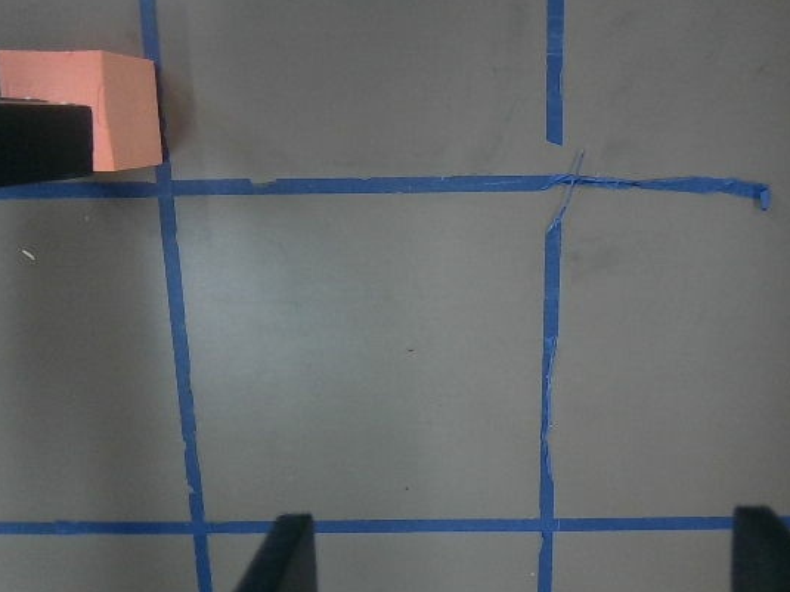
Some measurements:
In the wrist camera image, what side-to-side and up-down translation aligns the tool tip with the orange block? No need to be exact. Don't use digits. left by twenty-one centimetres and up by fourteen centimetres
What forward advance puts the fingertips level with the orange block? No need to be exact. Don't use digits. twenty-three centimetres
